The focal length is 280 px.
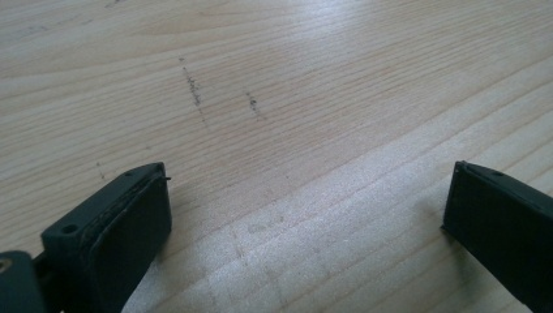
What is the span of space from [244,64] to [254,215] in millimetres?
69

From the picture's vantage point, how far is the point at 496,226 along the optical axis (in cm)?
6.9

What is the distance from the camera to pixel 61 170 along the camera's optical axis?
105 mm

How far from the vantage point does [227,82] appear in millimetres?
123

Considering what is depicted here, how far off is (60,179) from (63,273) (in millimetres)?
66

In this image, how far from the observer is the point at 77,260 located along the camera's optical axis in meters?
0.05

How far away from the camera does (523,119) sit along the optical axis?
11.3cm

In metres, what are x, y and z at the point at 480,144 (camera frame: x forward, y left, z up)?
(0.108, -0.079, 0.005)

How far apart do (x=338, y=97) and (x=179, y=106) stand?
0.07 metres

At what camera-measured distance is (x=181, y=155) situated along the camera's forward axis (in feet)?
0.35

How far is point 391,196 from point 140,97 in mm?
108

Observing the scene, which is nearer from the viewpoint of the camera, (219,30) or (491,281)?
(491,281)

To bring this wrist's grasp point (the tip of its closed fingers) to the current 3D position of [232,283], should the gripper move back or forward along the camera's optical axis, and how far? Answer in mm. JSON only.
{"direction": "back", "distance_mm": 25}

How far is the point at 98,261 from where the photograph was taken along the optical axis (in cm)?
5.5

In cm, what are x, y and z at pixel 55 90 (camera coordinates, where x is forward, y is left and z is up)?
(12.2, 9.6, 2.8)

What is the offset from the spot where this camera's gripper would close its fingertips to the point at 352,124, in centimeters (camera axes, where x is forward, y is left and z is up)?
(0.0, -2.0, 1.9)

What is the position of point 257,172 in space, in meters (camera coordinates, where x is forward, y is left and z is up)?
(0.104, 0.006, -0.006)

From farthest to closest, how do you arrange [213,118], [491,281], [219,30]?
1. [219,30]
2. [213,118]
3. [491,281]

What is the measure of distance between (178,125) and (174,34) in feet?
0.18

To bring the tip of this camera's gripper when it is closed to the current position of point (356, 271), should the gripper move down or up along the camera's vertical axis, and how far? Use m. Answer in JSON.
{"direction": "down", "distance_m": 0.030}

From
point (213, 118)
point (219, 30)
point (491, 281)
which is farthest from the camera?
point (219, 30)

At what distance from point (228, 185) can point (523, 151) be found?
112mm

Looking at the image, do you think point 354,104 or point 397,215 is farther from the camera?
point 354,104

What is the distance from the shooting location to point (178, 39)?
0.14 metres

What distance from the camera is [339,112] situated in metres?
0.12

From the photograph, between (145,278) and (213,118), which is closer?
(145,278)

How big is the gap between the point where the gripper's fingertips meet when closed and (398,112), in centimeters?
4.7
